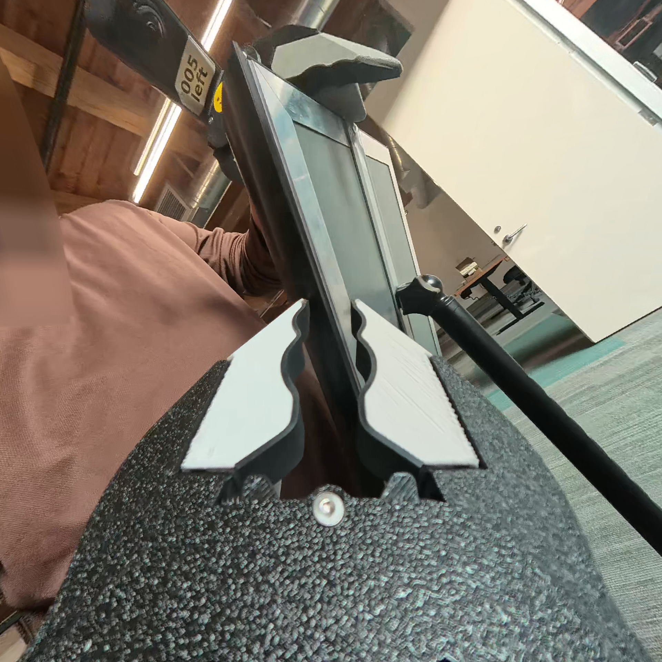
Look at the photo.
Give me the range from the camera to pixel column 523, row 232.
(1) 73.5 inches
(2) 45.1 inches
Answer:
(1)
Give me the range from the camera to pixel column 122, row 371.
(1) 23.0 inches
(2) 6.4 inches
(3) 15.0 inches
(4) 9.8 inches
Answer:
(4)
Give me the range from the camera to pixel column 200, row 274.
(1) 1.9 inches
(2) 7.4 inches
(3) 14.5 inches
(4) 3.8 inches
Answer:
(3)
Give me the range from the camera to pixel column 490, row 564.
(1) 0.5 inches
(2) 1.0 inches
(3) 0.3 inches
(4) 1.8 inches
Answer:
(4)
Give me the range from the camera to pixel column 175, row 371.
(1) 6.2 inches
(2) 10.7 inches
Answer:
(2)
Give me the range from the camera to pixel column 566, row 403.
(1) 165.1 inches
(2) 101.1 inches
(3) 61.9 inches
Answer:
(3)
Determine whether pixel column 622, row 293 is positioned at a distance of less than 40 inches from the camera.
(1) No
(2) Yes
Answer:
(1)
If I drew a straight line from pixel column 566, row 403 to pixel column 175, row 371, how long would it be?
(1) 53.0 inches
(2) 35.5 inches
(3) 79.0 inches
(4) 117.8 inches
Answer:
(3)
